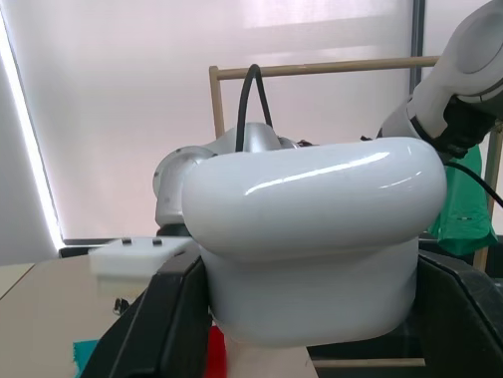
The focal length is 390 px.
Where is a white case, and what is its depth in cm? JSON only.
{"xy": [312, 244], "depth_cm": 7.7}
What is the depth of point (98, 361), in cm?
6.3
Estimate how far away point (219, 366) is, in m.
0.362
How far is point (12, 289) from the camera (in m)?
0.574
